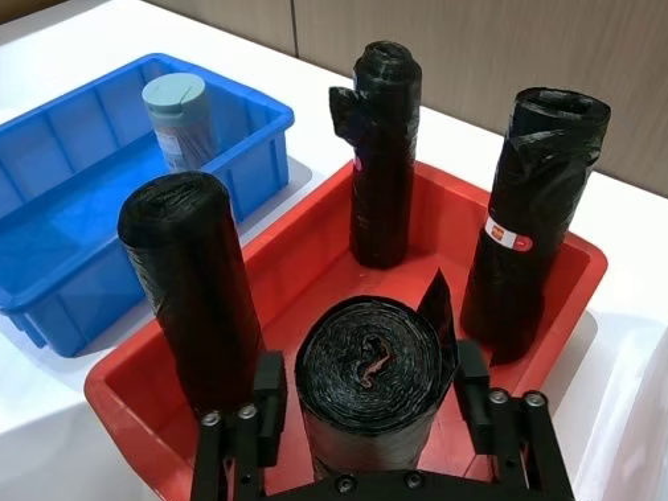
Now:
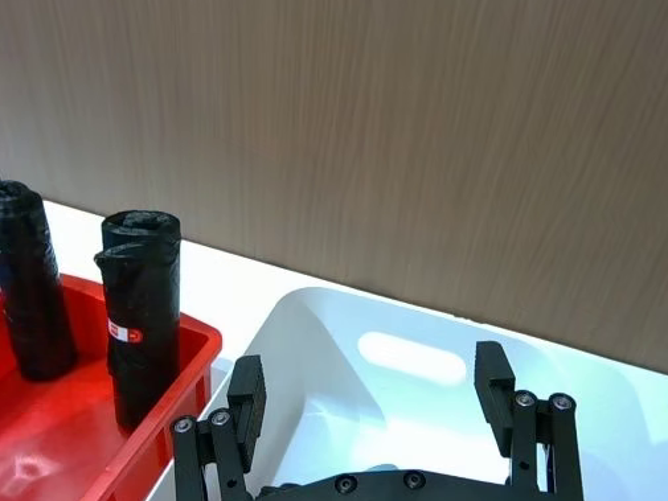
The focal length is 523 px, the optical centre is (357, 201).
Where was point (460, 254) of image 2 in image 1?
out of view
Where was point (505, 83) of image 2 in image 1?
out of view
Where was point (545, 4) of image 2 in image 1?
out of view
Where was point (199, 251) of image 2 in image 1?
hidden
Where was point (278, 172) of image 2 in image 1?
[651, 56]
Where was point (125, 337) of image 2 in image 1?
[509, 243]
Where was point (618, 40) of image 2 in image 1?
out of view
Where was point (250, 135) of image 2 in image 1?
[625, 4]
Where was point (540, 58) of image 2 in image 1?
out of view
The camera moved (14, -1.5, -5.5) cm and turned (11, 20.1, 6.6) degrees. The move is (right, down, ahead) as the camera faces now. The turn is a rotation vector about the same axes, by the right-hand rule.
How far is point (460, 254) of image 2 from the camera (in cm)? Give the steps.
Match in image 1: out of view, so can't triangulate
Estimated depth ≈ 49.9 cm
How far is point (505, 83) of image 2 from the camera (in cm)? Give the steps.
Match in image 1: out of view, so can't triangulate
Estimated depth ≈ 41.0 cm
